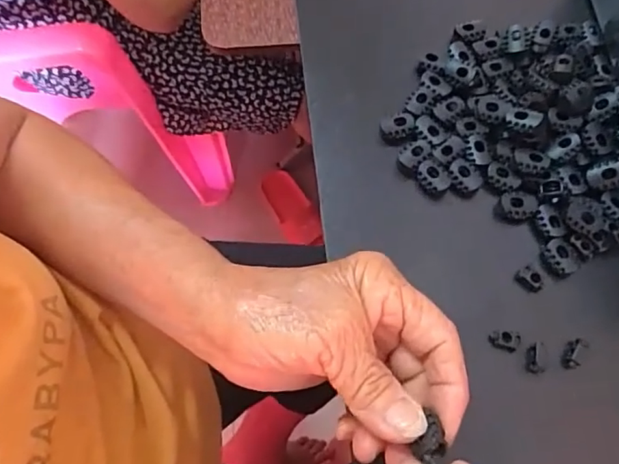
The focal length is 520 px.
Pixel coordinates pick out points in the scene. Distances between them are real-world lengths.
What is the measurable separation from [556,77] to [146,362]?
12.01 inches

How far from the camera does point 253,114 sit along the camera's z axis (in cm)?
79.5

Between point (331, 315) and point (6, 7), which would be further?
point (6, 7)

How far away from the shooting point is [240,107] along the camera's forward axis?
0.782 meters

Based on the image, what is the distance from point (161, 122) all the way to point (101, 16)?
16.7 cm

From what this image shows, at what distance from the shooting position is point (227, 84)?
766 millimetres

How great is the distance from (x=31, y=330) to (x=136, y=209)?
0.244ft

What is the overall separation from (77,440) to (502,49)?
33.7 cm

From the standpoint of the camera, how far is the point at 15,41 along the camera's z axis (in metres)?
0.666

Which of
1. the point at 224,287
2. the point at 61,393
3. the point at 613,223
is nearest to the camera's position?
the point at 224,287

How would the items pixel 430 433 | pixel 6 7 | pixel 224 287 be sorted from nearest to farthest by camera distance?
pixel 430 433 → pixel 224 287 → pixel 6 7

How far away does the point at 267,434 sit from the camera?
0.740 meters

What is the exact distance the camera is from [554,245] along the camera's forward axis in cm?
29.2

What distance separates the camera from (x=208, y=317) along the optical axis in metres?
0.230

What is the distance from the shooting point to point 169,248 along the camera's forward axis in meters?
0.256

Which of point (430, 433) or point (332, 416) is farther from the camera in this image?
point (332, 416)

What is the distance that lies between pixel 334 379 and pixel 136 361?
0.147 m

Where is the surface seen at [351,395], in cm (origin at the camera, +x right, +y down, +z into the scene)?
(1.8, 6.9, 22.0)

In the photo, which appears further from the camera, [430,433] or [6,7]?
[6,7]

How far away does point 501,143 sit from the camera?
31.5 cm

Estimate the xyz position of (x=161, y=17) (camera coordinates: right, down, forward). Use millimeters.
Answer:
(-176, -256, 631)

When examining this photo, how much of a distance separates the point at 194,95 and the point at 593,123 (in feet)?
1.977

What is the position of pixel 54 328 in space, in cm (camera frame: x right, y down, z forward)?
(-11.9, 4.5, 25.7)
